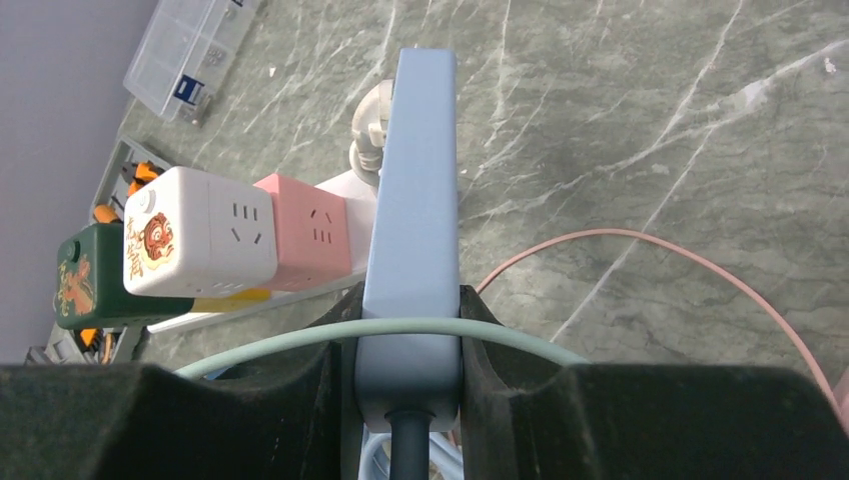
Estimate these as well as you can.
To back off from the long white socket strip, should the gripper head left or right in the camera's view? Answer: right
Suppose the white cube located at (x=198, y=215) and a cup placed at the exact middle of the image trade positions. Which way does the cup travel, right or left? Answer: left
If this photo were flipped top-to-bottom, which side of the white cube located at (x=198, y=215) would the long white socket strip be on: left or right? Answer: right
